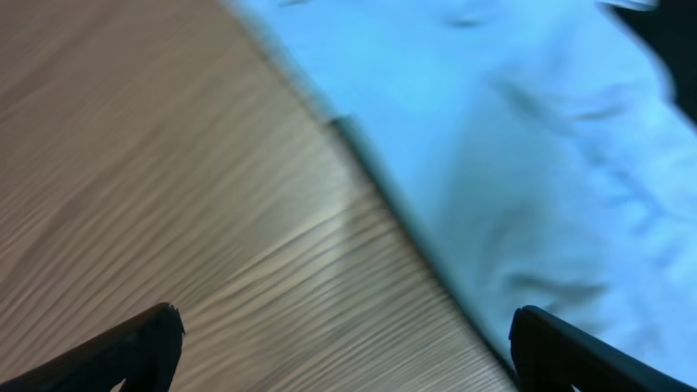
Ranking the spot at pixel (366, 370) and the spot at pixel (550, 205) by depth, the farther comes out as the spot at pixel (366, 370).
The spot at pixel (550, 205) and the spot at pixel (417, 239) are 81 mm apart.
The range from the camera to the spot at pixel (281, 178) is 240 mm.
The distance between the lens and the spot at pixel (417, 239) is 227 mm.
